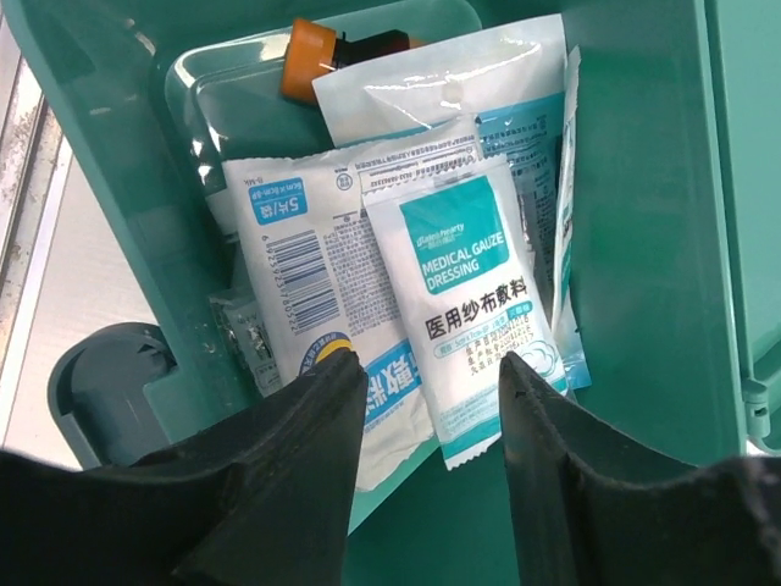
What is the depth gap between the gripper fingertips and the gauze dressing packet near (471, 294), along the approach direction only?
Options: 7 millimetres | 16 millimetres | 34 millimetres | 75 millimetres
34 millimetres
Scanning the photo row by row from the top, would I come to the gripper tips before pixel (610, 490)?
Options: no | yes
yes
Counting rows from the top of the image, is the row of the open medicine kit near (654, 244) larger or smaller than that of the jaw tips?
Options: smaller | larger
smaller
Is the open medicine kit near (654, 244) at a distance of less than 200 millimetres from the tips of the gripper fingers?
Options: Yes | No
Yes
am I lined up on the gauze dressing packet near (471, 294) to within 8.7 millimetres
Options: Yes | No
No
